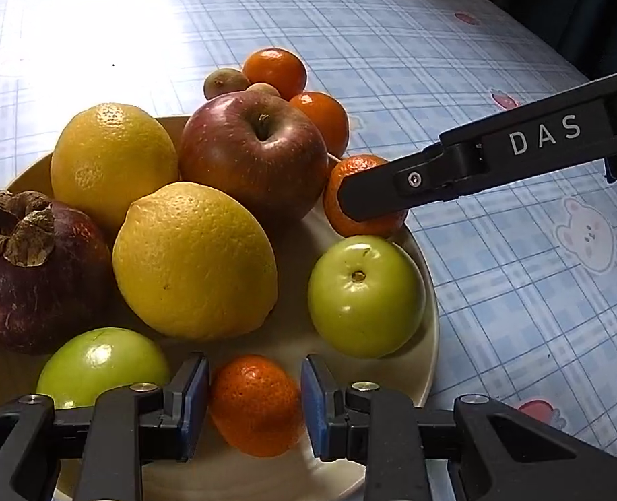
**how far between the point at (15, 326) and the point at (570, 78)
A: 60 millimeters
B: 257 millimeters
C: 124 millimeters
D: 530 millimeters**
D

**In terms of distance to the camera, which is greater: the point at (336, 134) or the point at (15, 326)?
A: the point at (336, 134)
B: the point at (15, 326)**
A

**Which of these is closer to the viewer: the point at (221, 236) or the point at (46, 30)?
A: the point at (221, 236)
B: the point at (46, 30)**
A

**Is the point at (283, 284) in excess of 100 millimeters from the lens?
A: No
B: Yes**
B

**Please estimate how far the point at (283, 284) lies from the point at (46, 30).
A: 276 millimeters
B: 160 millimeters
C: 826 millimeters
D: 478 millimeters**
A

